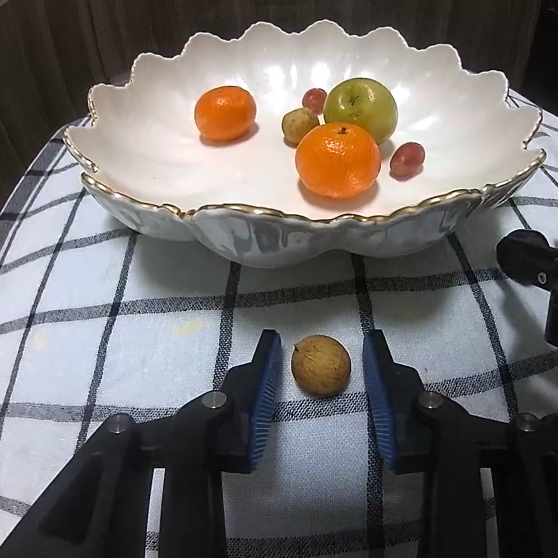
When a scanner sweeps this picture from top to bottom, does it reach the green apple at column 361, row 110 later than the small brown nut-like fruit at column 321, row 365?
Answer:
No.
To push the checked cloth at column 59, row 320 off the nearer of the photo's left and right edges, which side of it do I poke, right or left?
Answer:
Right.
